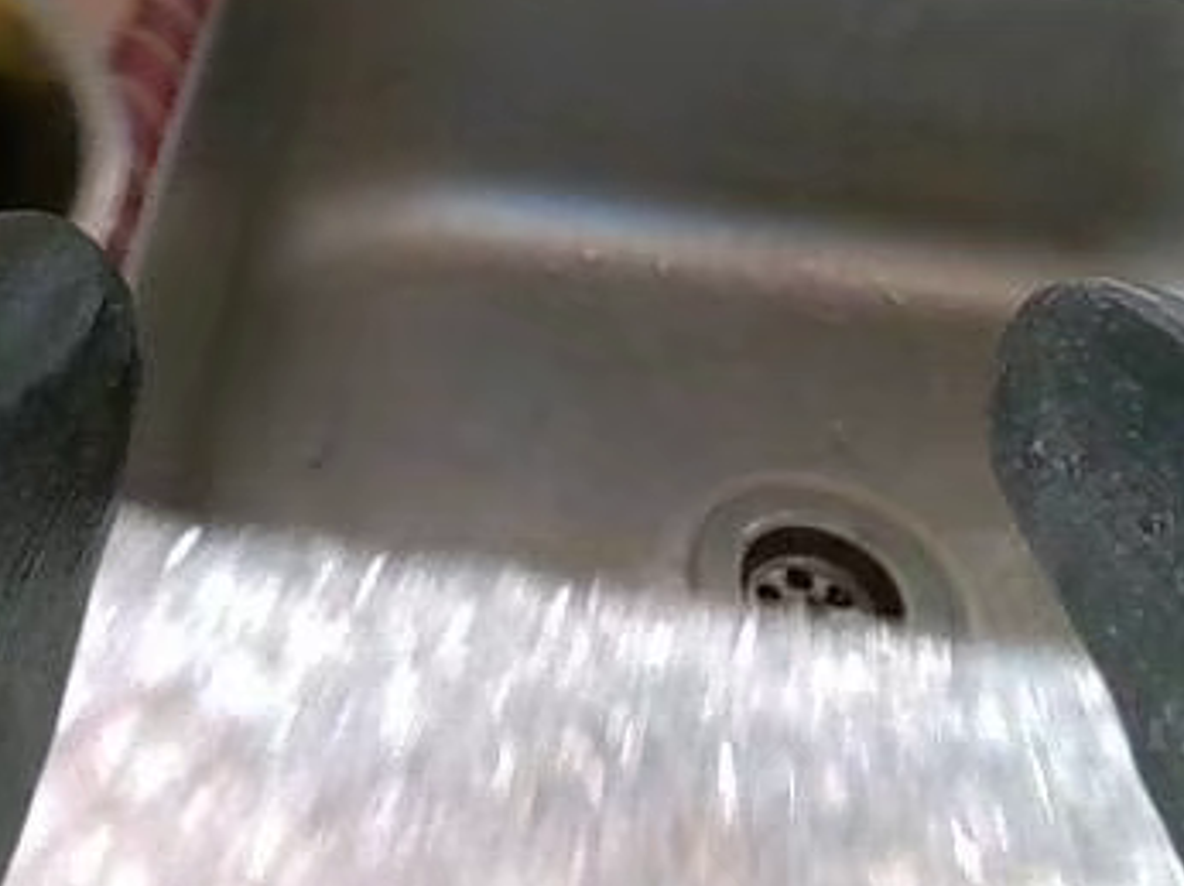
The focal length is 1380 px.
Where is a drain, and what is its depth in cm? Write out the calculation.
Position in the image: (816, 572)
Opposite edges: (743, 558), (898, 587)
Size in pixels = √((898 - 743)² + (587 - 558)²) = 158 px
True size ≈ 5.0 cm
Depth = focal length · true size / size in pixels = 1380 · 5.0 / 158 = 43.7 cm
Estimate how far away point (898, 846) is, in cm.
13.3
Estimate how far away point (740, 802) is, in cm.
13.4
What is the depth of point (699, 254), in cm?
50.9
